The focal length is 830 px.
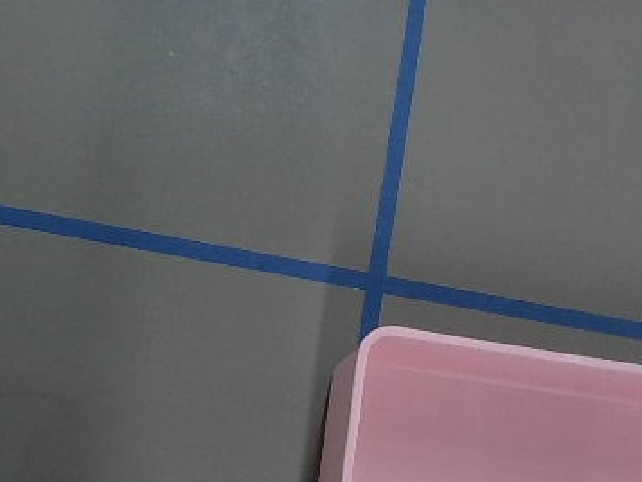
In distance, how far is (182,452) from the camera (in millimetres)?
435

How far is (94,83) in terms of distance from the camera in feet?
1.513

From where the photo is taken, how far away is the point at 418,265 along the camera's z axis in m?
0.475

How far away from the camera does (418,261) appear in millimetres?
475

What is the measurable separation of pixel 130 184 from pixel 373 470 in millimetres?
204

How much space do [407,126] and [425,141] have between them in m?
0.013

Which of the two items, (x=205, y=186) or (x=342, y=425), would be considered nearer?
(x=342, y=425)

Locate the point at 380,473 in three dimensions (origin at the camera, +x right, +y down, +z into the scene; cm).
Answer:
(3.2, 12.5, 44.9)

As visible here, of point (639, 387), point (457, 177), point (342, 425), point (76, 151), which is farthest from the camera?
point (457, 177)

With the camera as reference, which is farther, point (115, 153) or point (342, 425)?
point (115, 153)

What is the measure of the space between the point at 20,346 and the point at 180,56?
7.24 inches

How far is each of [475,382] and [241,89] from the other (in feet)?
0.692

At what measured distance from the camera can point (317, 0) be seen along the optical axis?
49.2 centimetres

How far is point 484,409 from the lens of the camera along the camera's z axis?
1.525 feet

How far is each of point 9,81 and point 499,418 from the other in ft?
1.079

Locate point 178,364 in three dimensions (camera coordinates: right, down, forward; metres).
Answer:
(-0.076, 0.066, 0.443)

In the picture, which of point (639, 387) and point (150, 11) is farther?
point (150, 11)

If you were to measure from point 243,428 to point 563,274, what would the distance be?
8.01 inches

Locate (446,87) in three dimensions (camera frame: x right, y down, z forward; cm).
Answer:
(7.4, -9.1, 49.6)

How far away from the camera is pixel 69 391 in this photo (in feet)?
1.415

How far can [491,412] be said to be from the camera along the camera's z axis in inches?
18.31

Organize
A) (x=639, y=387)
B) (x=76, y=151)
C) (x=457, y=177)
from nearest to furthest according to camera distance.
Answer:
(x=639, y=387)
(x=76, y=151)
(x=457, y=177)

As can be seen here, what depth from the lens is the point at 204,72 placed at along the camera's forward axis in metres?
0.473
